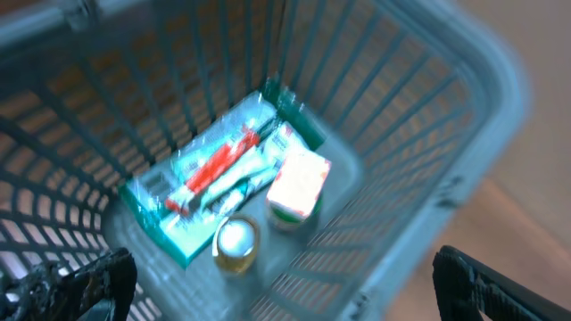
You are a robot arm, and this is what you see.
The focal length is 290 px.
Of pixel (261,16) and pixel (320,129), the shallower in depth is pixel (261,16).
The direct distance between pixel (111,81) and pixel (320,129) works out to 32 centimeters.
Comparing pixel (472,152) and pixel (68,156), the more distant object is pixel (68,156).
